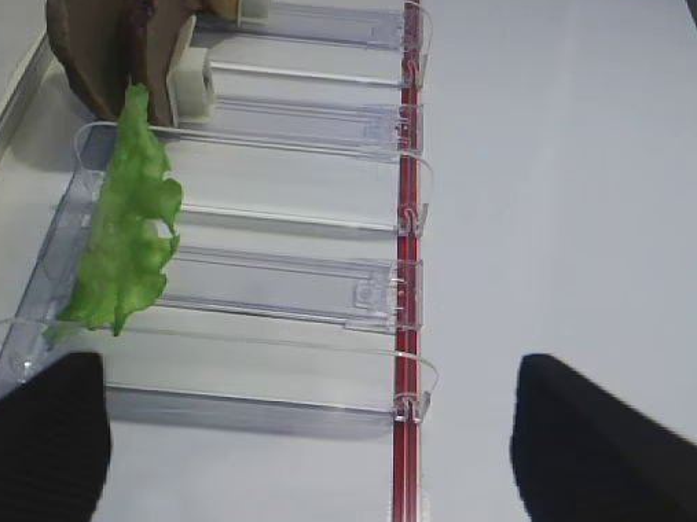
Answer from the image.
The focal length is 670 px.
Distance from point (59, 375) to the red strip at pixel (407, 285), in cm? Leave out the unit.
25.0
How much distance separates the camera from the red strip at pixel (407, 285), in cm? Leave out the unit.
34.3
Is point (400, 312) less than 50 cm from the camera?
Yes.
